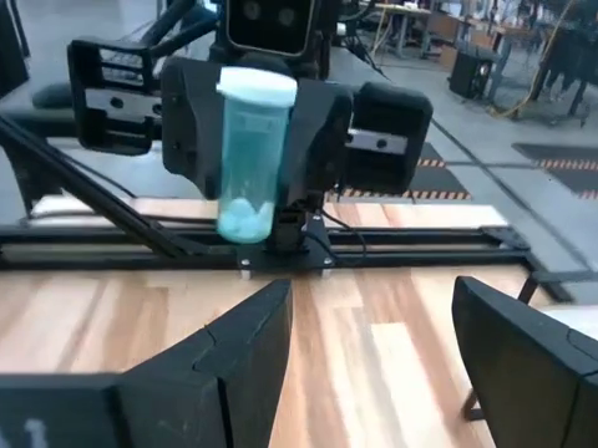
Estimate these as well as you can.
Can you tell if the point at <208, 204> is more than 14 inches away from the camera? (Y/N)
Y
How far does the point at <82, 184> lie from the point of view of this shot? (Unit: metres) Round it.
approx. 0.47 metres
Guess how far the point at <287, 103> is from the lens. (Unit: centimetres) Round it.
approx. 13 centimetres
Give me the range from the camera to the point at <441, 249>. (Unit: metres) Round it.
approx. 0.59 metres
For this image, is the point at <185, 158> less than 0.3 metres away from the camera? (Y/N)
Y
